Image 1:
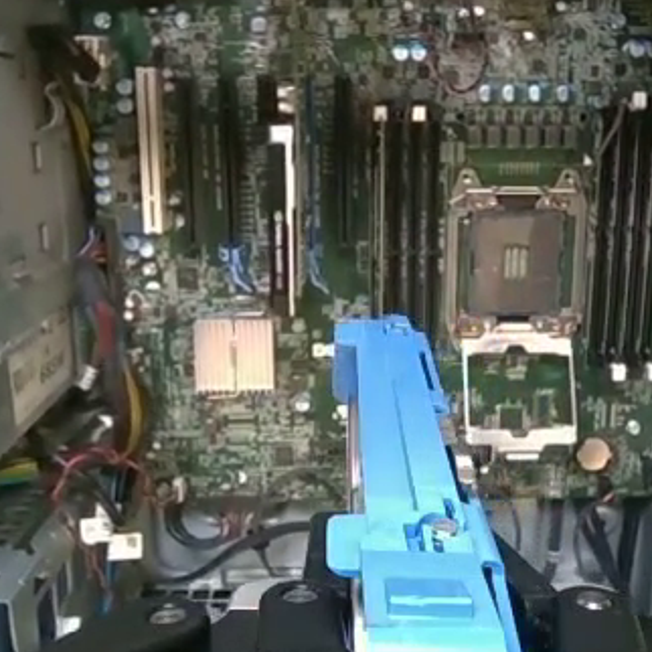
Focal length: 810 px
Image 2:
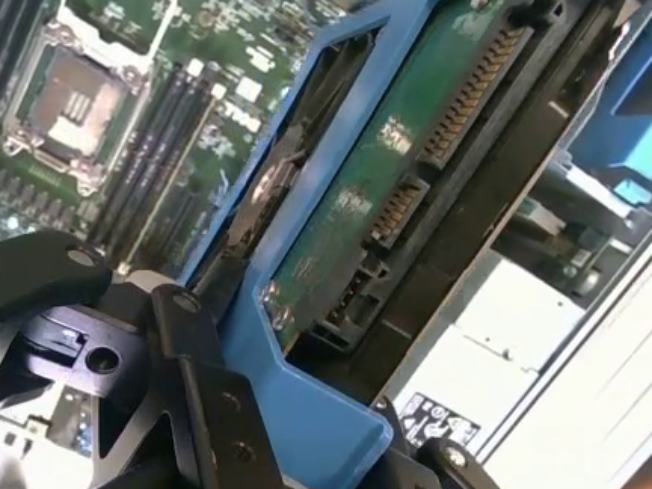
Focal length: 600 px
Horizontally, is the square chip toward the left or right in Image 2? left
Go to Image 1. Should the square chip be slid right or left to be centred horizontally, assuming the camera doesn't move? left
